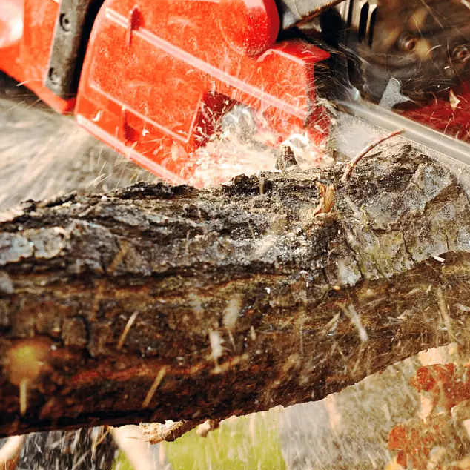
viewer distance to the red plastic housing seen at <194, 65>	0.661 meters
